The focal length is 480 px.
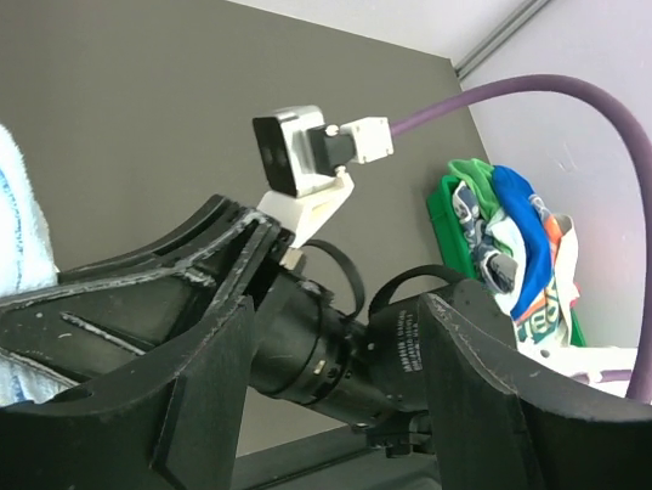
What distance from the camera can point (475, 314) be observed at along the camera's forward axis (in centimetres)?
22.5

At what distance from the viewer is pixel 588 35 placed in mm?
891

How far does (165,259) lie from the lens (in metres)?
0.21

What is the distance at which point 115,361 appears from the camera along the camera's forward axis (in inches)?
7.98

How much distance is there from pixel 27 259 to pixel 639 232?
932mm

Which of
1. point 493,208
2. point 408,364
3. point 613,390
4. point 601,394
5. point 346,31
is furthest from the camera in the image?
point 346,31

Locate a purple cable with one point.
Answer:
(521, 84)

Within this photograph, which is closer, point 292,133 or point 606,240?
point 292,133

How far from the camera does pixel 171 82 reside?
0.68 meters

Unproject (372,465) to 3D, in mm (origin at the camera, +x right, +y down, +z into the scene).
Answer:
(59, 283, 608)

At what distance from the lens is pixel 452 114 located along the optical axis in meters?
1.02

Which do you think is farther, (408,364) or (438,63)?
(438,63)

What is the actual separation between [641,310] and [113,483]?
976mm

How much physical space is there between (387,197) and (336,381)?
0.60 meters

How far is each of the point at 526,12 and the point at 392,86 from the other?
0.34m

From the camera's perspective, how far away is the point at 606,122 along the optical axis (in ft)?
2.86

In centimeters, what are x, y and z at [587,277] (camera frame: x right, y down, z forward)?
(50.8, 6.4, 91.1)

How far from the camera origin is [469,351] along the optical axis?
96 mm
